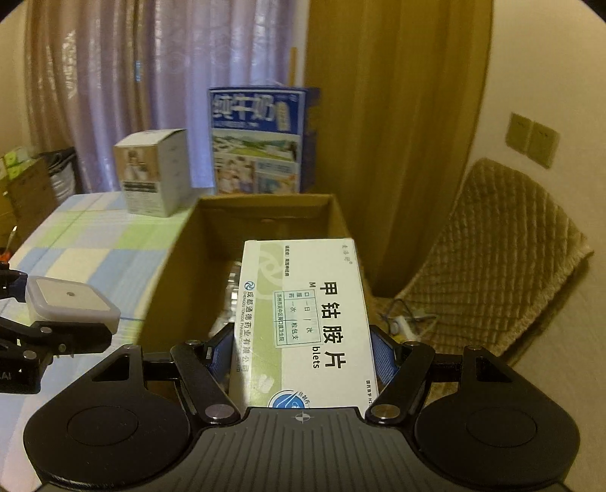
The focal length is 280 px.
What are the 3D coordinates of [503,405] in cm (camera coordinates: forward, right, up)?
(5.1, 5.0, -3.5)

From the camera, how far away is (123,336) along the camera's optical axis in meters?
0.356

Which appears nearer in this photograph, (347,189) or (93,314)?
(93,314)

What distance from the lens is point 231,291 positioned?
40.2 centimetres

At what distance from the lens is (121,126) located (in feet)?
4.063

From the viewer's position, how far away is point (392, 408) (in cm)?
5.9

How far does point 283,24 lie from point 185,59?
1.780 feet

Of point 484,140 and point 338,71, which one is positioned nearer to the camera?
point 338,71

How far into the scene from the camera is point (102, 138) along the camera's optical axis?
126.0 centimetres

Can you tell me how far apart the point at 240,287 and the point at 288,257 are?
3.2 cm

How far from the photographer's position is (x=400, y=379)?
7.2 cm

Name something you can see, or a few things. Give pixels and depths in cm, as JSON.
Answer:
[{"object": "quilted chair", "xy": [500, 250], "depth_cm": 52.7}, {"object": "cardboard box", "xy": [265, 212], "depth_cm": 43.9}, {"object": "night light", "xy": [68, 303], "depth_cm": 12.7}]

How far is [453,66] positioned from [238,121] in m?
0.579

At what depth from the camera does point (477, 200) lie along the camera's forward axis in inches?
24.06

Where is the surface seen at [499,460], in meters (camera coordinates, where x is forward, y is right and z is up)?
(0.035, 0.038, -0.038)

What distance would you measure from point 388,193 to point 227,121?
486mm

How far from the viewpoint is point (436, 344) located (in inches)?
28.81
